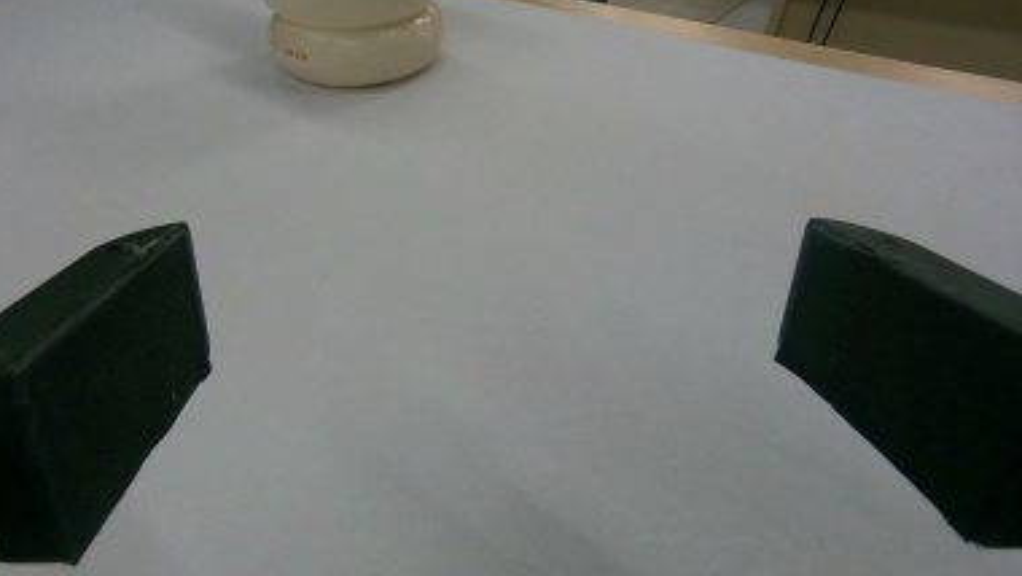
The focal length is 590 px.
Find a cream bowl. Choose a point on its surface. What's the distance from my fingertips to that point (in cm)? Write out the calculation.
Where the fingertips would meet: pixel (497, 286), depth ≈ 11.2 cm
Cream bowl: pixel (359, 57), depth ≈ 31.3 cm
Forward = object depth - fingertip depth = 31.3 - 11.2 = 20.1 cm
Right of the fingertips ≈ -5.8 cm
Down from the fingertips ≈ -11.1 cm
Total distance = √(forward² + right² + down²) = √(20.1² + (-5.8)² + (-11.1)²) = 23.7 cm
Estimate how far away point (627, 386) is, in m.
0.167
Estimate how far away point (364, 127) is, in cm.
29.3
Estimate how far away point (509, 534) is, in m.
0.135
